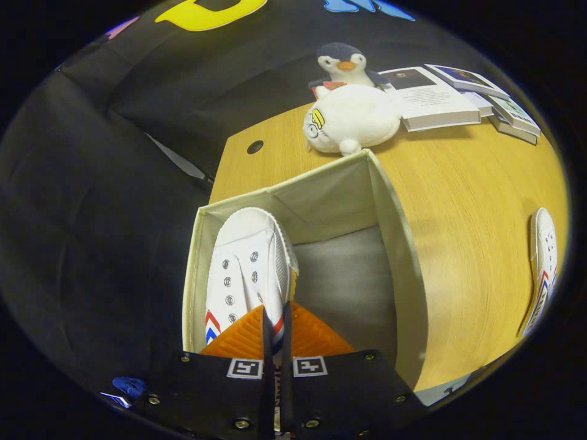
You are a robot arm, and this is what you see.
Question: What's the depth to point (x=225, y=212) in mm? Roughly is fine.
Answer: 217mm

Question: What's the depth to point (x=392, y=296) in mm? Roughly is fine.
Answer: 231mm

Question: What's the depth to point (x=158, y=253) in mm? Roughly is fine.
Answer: 650mm

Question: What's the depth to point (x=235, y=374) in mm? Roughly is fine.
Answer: 53mm

